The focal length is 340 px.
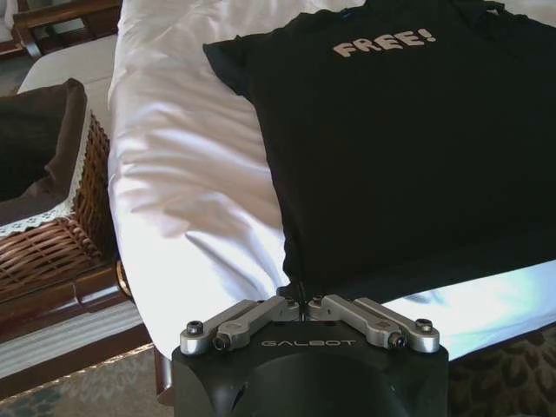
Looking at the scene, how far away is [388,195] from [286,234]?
0.365 feet

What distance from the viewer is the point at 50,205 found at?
14.81 inches

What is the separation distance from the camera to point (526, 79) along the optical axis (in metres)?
0.436

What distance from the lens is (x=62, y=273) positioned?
0.458m

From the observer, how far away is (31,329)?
0.374 m

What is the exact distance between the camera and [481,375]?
29.91 inches

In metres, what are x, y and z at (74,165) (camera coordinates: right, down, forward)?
(-0.260, -0.060, 0.431)

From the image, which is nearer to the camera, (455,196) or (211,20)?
(455,196)

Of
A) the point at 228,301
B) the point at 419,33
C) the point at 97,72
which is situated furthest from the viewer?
the point at 97,72

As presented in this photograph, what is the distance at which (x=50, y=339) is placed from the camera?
1.582 ft

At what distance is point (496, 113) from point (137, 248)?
42.3 centimetres

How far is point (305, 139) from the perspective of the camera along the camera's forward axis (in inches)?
15.97

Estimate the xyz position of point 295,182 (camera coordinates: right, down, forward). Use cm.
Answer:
(1.7, -3.1, 35.5)

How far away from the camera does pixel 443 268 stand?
0.276 meters

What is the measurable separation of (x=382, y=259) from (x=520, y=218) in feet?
0.437

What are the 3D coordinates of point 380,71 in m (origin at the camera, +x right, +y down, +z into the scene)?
(0.145, -0.203, 0.488)

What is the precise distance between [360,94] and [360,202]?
0.647 ft

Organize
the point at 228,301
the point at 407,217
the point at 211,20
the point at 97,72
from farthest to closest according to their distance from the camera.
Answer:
the point at 97,72 → the point at 211,20 → the point at 407,217 → the point at 228,301

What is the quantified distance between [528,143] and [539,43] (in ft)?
0.708

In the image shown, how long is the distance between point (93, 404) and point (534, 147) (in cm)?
114.2

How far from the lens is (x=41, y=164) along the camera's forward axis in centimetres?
62.8

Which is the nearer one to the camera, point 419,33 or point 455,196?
point 455,196

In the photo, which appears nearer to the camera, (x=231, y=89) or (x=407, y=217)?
(x=407, y=217)
